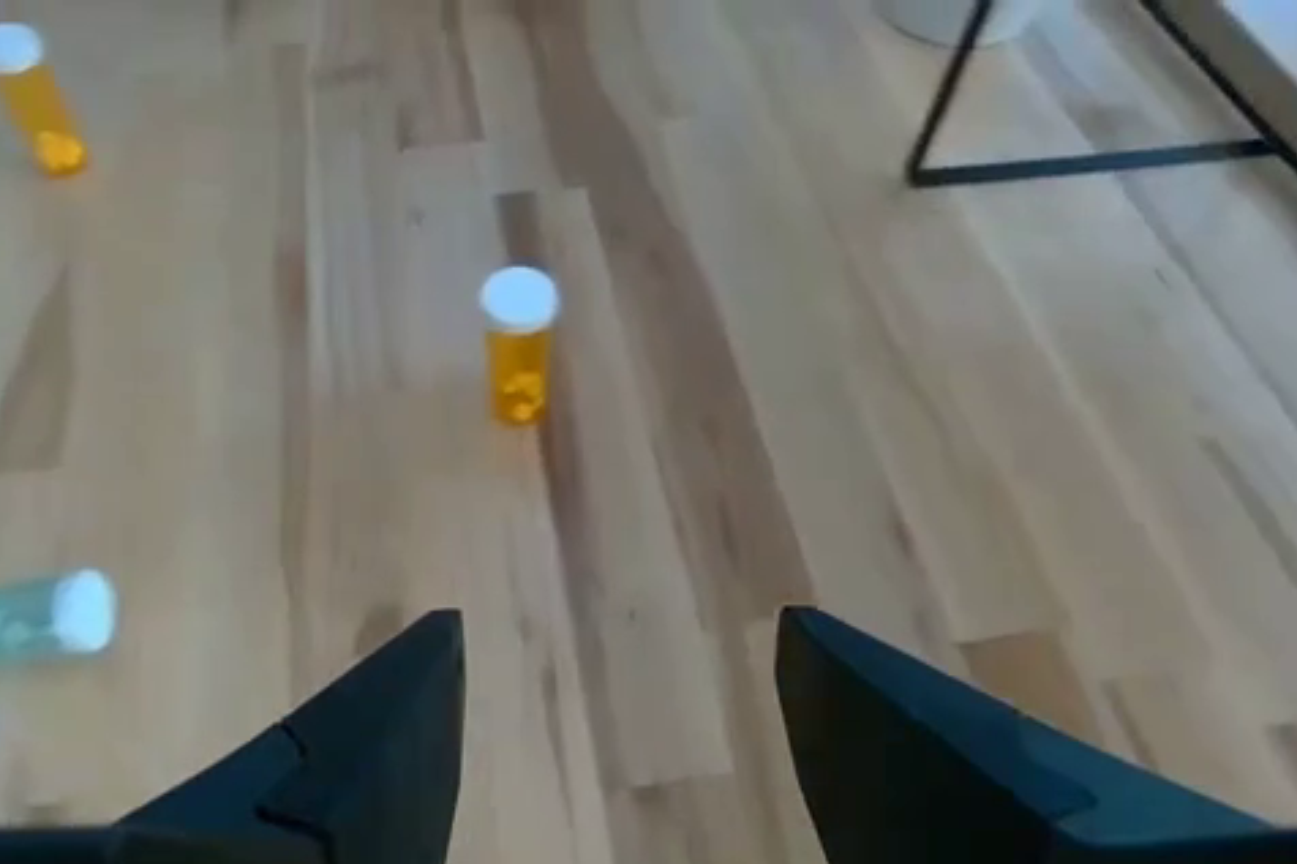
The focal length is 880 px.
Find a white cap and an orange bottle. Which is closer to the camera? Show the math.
White cap: pixel (519, 295), depth ≈ 30.1 cm
Orange bottle: pixel (4, 44), depth ≈ 37.0 cm
Compare the depths: 30.1 < 37.0
Closer: white cap
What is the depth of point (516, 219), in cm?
40.8
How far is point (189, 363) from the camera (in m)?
0.358
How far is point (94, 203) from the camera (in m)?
0.405
